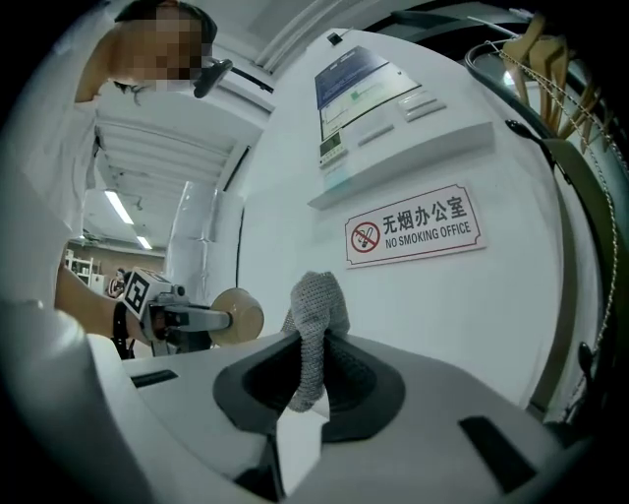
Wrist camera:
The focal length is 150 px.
point [384, 201] camera depth:
276 millimeters.
the cloth at [314, 306] depth value:
96 millimeters.
spatial distance the bowl at [241, 314] to the cloth at [314, 306]:
179 millimeters.
far object the bowl at [241, 314] vs point [396, 211]:
Point [396, 211].
point [436, 254] z-depth:
198 millimeters.
